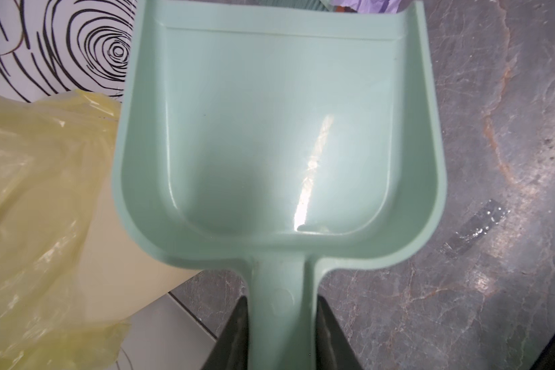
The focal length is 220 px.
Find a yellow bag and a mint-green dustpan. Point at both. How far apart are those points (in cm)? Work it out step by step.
Yellow bag: at (32, 182), depth ~ 13.5 cm
Mint-green dustpan: at (276, 131), depth ~ 12.3 cm
Gap in the image plane ~ 15.0 cm
Depth gap = 13.5 - 12.3 = 1.2 cm
Total distance = sqrt(gap in the image plane**2 + depth gap**2) = sqrt(15.0**2 + 1.2**2) = 15.0 cm
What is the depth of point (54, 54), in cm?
40.3
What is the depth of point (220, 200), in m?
0.119
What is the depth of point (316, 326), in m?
0.080
